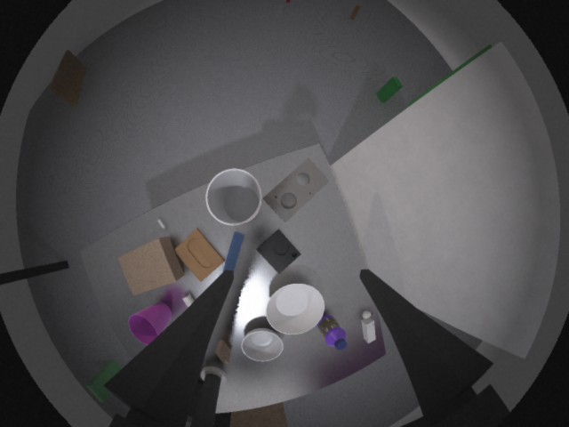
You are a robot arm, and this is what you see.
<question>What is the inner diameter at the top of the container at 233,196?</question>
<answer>9.8 cm</answer>
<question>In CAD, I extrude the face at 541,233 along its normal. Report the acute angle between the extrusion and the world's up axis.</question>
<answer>90 deg</answer>
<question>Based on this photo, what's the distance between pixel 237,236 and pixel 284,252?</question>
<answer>12.4 cm</answer>
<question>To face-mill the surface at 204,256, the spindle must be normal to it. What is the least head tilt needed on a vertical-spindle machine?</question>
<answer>0 deg</answer>
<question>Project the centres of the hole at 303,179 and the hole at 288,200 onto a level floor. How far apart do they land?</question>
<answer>7.0 cm</answer>
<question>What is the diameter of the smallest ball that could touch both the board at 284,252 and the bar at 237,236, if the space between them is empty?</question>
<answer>3.9 cm</answer>
